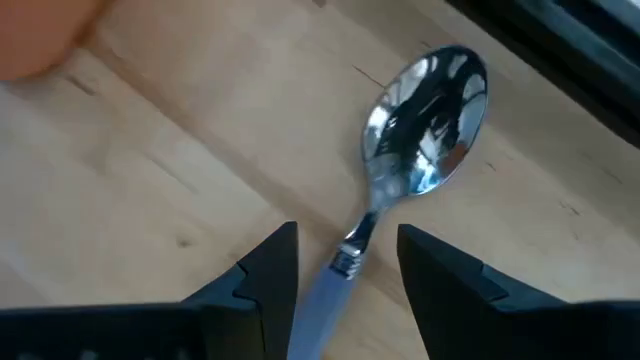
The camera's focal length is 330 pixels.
Is the list [the purple handle near [319, 306], the spoon near [430, 90]] already sorted by image x from largest to smallest, with x growing rightward? no
If the spoon near [430, 90] were pushed a little toward the right edge of the frame, would it get farther from the centre? yes
